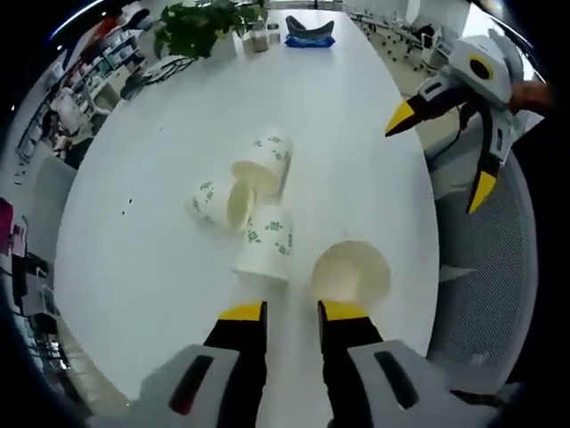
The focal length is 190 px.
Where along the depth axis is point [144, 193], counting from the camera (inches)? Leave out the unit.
12
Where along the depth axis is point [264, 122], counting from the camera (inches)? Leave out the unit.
13
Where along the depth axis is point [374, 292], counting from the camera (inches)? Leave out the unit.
6
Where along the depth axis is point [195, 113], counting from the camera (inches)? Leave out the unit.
14
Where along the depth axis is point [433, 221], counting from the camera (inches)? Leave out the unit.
10
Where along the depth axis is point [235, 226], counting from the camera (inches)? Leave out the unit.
9
